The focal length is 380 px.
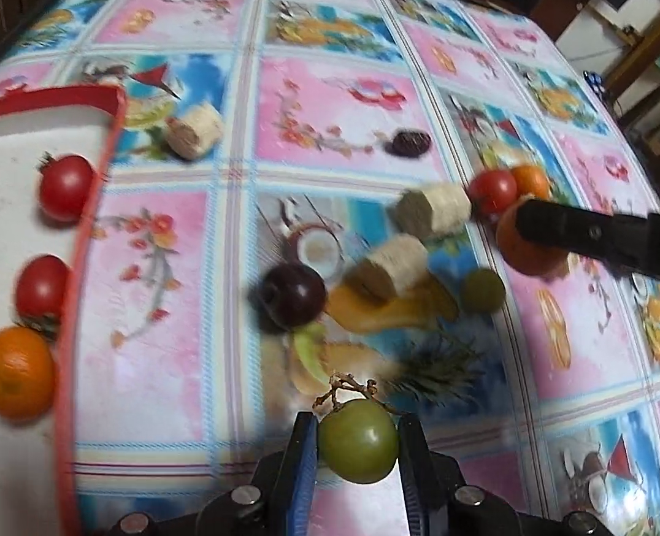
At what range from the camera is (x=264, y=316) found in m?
0.16

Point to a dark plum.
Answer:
(293, 293)

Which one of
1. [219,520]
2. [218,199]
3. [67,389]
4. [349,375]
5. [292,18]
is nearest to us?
[219,520]

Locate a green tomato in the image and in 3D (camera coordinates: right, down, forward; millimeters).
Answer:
[359, 448], at (8, 52, 101)

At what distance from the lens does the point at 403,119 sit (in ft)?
0.83

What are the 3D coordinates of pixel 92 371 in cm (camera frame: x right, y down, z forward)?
(-9.9, 3.8, 12.9)

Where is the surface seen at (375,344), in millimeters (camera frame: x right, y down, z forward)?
(20, 34, 166)

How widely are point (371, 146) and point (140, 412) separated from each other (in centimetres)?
19.4

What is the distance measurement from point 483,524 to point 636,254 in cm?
8.8

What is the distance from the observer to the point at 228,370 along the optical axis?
145 millimetres

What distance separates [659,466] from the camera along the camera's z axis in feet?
0.55

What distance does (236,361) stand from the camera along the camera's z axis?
0.483 feet

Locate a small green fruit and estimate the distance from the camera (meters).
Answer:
(483, 290), 0.176 meters

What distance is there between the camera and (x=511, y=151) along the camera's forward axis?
0.28 metres

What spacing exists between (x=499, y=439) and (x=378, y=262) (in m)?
0.10

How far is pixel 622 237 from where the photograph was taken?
0.09 m

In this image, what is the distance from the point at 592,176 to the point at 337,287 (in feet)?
1.02

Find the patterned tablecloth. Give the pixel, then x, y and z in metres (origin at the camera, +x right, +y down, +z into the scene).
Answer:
[338, 114], at (0.004, -0.103, 0.238)

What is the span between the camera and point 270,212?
0.611 ft

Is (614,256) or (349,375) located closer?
(614,256)

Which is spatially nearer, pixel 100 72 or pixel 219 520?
pixel 219 520

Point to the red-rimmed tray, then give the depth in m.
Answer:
(88, 204), 0.133 m
